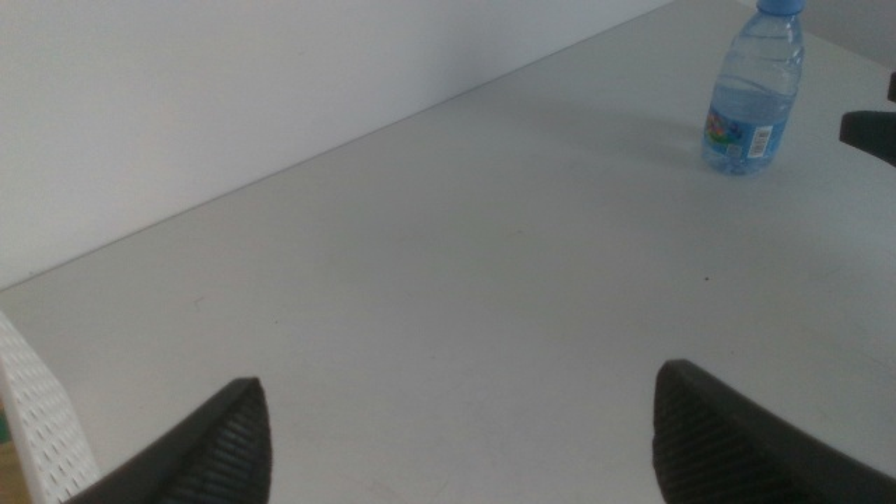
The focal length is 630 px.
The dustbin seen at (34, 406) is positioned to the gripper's left.
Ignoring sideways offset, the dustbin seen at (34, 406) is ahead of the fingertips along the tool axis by 8 inches.
